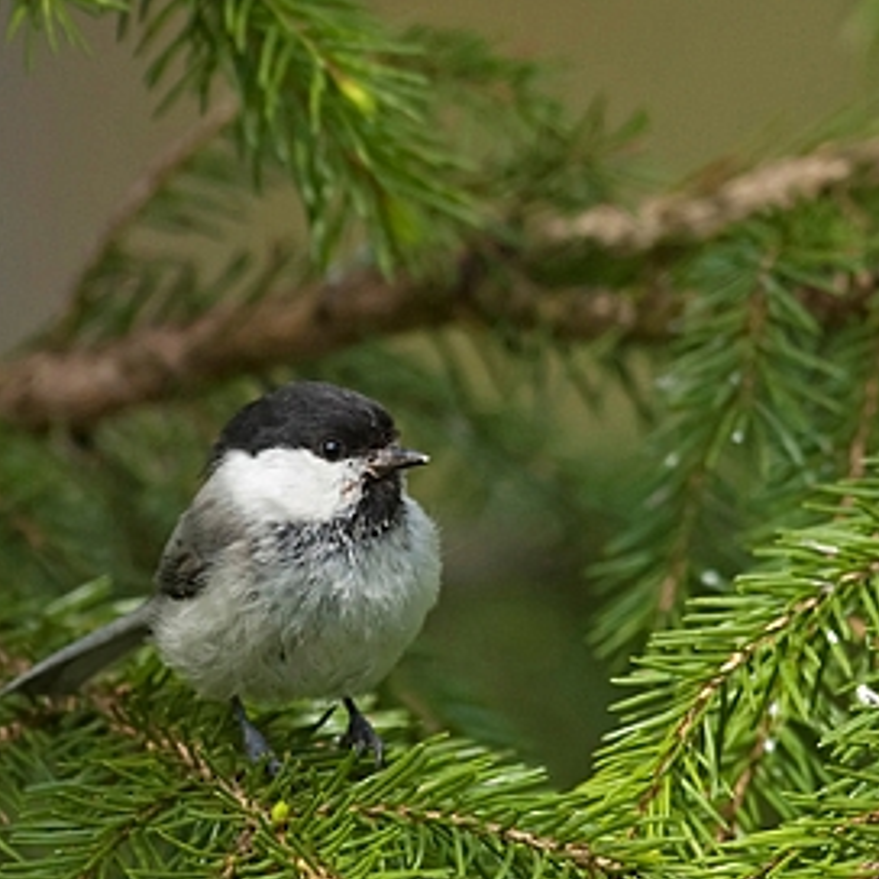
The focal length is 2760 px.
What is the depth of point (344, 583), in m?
0.437
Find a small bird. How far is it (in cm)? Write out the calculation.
Position in the image: (282, 567)
Opposite edges: (69, 693), (399, 444)
Apparent size = √((399 − 69)² + (693 − 444)²) = 413 px
Physical size ≈ 6.6 cm
Distance from the camera = focal length × physical size / apparent size = 2760 × 6.6 / 413 = 44.1 cm
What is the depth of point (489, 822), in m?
0.368
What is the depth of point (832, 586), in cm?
37.7
